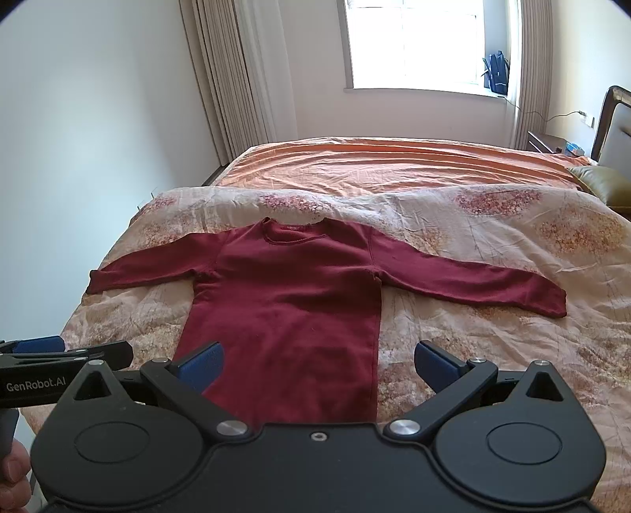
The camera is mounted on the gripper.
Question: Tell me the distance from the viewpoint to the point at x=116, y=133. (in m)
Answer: 1.338 metres

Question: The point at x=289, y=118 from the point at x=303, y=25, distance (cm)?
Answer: 91.5 centimetres

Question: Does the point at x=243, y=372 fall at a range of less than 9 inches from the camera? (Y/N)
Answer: N

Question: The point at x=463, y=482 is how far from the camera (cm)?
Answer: 3.8 centimetres

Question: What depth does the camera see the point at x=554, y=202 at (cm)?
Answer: 59.0 centimetres

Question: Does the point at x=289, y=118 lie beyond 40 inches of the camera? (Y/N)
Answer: Y

